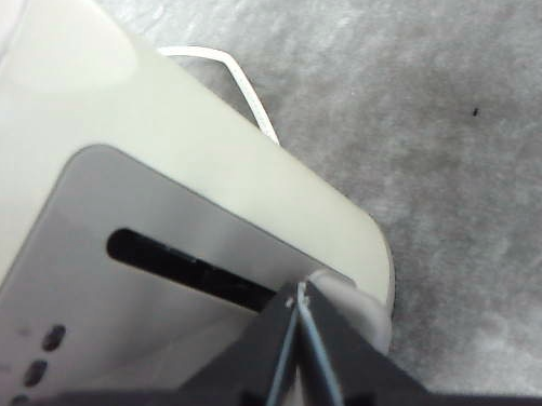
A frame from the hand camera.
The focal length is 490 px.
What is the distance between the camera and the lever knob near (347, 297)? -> 14.9 cm
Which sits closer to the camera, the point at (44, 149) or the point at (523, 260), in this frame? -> The point at (44, 149)
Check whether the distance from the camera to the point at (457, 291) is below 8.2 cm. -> No
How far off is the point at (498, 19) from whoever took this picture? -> 21.5 cm
